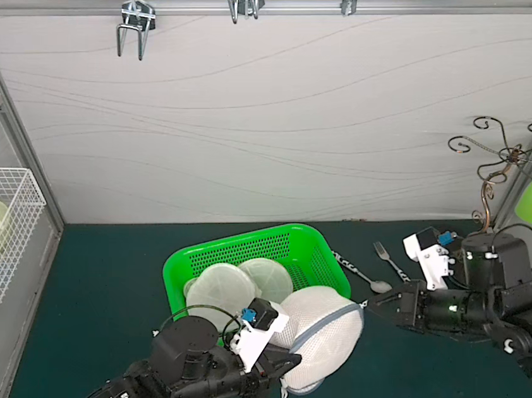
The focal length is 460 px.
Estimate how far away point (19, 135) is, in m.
1.03
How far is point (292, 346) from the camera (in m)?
0.66
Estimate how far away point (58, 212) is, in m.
1.22
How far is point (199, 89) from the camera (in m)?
0.98
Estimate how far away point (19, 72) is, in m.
0.95
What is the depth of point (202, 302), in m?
1.03
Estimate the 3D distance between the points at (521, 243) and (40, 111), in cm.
96.1
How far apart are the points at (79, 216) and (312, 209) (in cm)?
62.7
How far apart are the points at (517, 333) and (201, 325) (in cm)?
34.9
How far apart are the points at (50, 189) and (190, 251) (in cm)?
41.9
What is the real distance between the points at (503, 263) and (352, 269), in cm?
62.2
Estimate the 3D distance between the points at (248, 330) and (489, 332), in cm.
28.2
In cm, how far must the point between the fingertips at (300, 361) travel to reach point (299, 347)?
3.0
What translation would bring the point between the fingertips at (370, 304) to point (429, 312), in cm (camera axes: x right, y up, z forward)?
5.6, -0.3, -9.6
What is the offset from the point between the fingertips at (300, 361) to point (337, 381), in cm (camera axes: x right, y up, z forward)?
7.0, -5.4, 9.5
